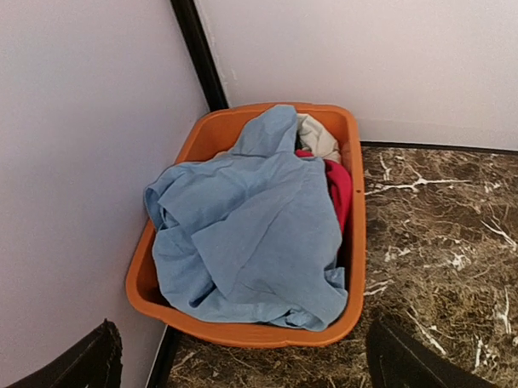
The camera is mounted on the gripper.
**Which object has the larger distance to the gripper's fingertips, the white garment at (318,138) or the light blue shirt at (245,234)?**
the white garment

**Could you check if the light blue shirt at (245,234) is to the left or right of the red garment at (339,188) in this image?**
left

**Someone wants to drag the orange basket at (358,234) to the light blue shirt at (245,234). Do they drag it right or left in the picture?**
left

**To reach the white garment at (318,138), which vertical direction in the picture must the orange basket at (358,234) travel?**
up

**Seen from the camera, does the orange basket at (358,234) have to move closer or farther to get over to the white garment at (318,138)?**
farther

